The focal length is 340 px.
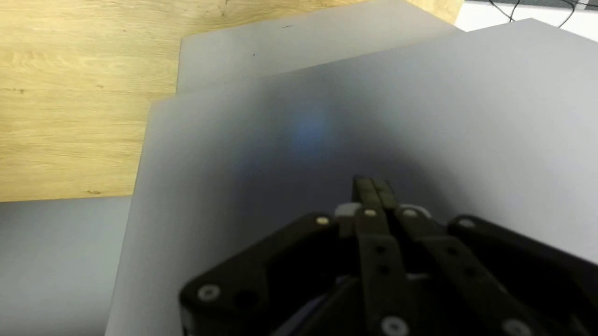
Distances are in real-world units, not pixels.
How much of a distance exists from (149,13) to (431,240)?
0.624 m

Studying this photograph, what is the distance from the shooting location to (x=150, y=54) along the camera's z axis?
61.7 centimetres

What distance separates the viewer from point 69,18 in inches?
21.72

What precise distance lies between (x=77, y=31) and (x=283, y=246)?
63.8cm

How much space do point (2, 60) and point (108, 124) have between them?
182 mm

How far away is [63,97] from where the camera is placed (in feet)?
2.055

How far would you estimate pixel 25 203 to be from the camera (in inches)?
30.00

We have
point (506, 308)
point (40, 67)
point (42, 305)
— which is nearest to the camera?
point (506, 308)

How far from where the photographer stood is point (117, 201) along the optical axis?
811mm

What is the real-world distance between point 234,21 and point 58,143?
42.5cm

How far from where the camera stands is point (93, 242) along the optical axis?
87.0 centimetres

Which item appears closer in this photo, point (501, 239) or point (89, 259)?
point (501, 239)

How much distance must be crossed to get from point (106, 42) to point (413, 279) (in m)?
0.660

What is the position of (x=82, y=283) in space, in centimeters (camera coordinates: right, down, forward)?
(-60.3, 31.6, 94.8)

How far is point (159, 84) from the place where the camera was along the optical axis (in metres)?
0.654

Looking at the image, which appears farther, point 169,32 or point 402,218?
point 169,32

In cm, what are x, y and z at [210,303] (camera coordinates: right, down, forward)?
(-2.2, 3.3, 8.3)

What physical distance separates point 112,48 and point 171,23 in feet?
0.366

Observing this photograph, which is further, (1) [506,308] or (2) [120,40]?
(2) [120,40]

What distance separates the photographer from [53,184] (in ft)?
2.406

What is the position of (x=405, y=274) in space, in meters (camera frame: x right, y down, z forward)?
(0.027, 0.027, 0.088)

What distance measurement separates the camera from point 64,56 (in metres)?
0.585

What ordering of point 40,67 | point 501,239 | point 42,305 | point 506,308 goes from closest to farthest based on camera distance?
point 506,308
point 501,239
point 40,67
point 42,305
